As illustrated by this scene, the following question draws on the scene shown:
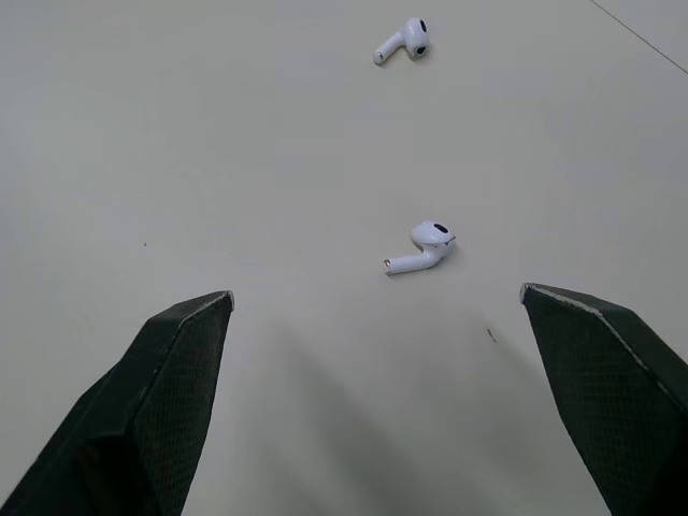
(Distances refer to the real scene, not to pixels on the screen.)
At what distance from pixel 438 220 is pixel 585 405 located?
0.365ft

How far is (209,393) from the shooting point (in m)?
0.09

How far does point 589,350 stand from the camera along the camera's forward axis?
0.249ft

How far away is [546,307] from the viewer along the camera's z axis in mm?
92

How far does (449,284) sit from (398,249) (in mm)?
25

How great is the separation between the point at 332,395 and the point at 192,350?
7.7cm

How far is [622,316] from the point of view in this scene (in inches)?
2.86

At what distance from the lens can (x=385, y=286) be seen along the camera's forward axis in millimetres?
167

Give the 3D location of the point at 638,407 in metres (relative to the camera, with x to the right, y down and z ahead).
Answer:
(0.045, 0.023, 0.064)

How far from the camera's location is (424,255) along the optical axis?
0.559ft

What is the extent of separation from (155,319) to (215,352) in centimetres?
1.9

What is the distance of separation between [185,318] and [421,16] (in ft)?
0.71

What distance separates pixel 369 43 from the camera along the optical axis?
0.22 m

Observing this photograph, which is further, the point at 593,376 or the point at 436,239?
the point at 436,239

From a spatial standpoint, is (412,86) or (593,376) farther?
(412,86)

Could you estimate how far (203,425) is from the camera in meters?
0.08

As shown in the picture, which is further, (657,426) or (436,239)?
(436,239)

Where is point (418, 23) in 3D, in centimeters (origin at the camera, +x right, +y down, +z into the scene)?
(3.9, -11.7, 21.2)

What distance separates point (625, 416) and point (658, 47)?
0.822 feet

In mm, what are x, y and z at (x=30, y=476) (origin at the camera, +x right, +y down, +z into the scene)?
(-40, 28, 55)

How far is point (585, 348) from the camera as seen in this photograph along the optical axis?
7.7cm
